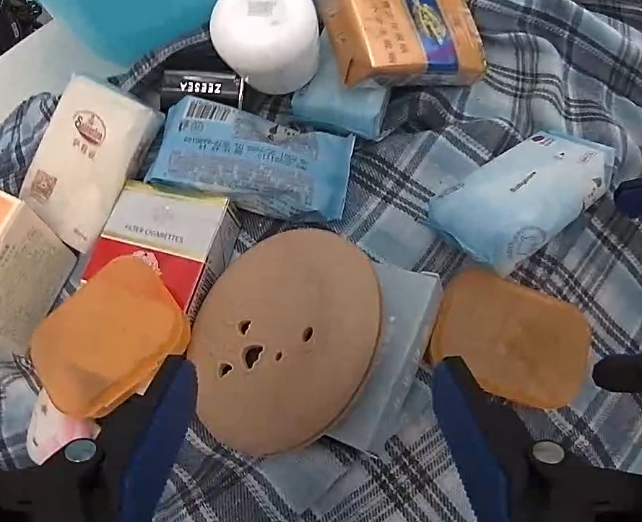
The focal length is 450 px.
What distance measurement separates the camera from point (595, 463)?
0.138 m

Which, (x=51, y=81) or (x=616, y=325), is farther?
(x=51, y=81)

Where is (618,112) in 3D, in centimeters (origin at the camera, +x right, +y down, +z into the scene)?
(16.9, -8.2, 20.0)

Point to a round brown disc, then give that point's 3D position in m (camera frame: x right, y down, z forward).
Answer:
[290, 338], at (-0.010, 0.025, 0.139)

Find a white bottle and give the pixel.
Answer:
[265,24]

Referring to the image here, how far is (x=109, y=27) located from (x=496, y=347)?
0.246 metres

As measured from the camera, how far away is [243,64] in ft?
0.469

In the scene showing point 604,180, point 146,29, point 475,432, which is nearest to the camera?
point 475,432

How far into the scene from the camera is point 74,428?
0.140 m

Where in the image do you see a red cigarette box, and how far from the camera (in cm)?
[164,245], 17.4 cm

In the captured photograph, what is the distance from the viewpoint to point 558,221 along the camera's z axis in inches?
5.93

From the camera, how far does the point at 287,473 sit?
0.460ft

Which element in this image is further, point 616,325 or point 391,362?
point 616,325

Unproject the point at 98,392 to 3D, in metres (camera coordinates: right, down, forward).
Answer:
(-0.076, 0.046, 0.135)

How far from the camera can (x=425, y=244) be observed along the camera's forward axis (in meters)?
0.186

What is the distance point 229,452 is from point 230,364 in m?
0.033

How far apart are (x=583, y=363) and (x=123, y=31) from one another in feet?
0.895

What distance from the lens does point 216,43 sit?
0.462 feet

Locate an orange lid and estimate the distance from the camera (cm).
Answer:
(110, 338), 14.0 cm

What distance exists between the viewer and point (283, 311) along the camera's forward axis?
0.146 m

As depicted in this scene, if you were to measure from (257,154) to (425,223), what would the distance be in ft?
0.257
